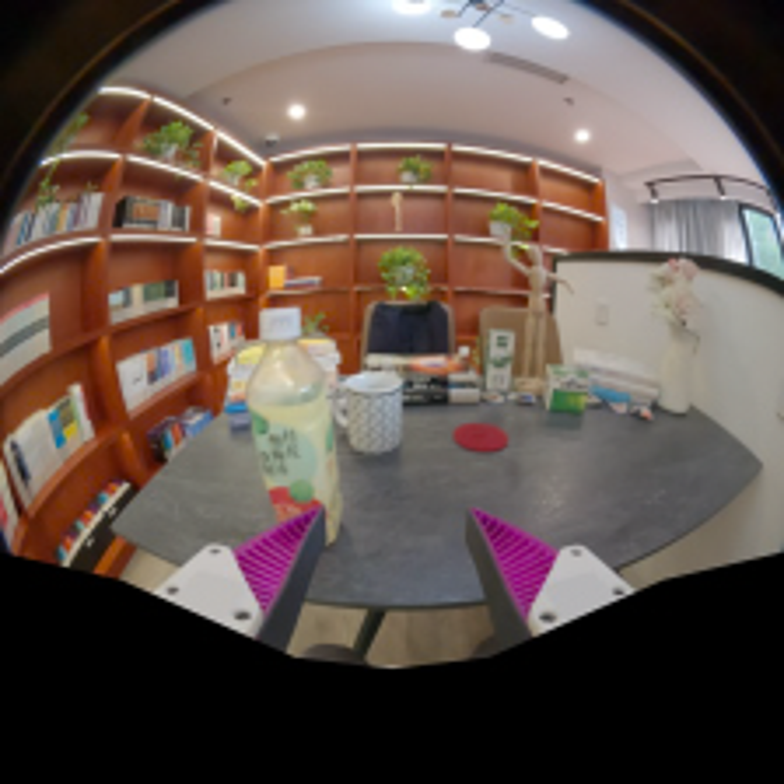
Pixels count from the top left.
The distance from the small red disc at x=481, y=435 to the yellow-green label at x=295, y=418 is 332 millimeters.
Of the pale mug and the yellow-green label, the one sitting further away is the pale mug.
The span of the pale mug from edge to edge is 76 millimeters.
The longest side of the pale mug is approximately 116 millimeters.
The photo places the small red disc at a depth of 460 millimeters.
